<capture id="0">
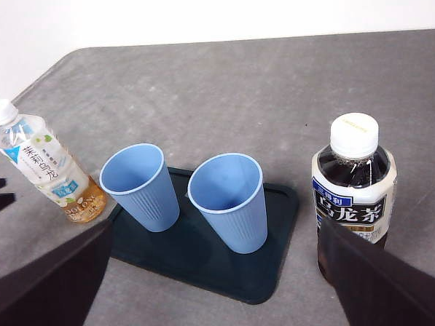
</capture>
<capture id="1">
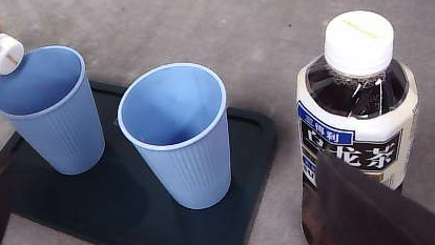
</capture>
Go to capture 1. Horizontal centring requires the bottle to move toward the left.
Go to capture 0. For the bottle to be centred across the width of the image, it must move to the right.
